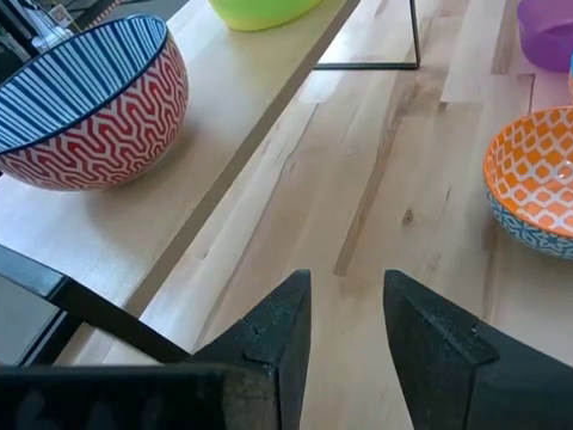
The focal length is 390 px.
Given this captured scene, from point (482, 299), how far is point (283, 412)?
24.6 centimetres

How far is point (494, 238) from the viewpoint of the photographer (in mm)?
287

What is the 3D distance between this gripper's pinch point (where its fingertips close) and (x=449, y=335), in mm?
44

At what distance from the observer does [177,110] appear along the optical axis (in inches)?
8.66

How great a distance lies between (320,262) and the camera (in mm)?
331

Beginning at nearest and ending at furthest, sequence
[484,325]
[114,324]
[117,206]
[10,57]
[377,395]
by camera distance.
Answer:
1. [484,325]
2. [114,324]
3. [117,206]
4. [377,395]
5. [10,57]

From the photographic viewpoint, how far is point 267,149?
446mm

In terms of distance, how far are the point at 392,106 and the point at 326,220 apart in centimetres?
16.1

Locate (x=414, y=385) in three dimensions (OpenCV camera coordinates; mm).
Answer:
(27, 36, 80)

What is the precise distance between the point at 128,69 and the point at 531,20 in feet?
1.316

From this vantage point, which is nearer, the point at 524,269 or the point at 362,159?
the point at 524,269

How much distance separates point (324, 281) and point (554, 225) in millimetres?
178

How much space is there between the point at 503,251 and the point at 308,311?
246mm

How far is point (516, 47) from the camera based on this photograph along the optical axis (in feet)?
1.359

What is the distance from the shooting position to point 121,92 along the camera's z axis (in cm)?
18.0

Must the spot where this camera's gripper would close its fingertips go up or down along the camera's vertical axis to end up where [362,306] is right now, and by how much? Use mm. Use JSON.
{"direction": "down", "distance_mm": 50}

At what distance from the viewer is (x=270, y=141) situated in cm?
45.4

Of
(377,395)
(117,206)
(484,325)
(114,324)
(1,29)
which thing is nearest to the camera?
(484,325)

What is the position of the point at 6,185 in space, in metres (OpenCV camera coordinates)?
(-0.200, -0.021, 0.288)

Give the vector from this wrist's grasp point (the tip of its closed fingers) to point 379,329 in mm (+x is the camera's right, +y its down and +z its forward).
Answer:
(50, 63, 170)

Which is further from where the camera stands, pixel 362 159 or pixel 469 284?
pixel 362 159

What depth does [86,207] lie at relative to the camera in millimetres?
236

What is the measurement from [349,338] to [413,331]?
0.215 metres

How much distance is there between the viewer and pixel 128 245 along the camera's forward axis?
0.204 m

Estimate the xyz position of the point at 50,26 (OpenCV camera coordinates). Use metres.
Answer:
(-1.830, -1.464, 3.130)

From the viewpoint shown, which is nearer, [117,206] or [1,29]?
[117,206]

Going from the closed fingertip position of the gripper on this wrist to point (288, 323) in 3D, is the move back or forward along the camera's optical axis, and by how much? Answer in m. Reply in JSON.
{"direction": "back", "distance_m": 0.036}
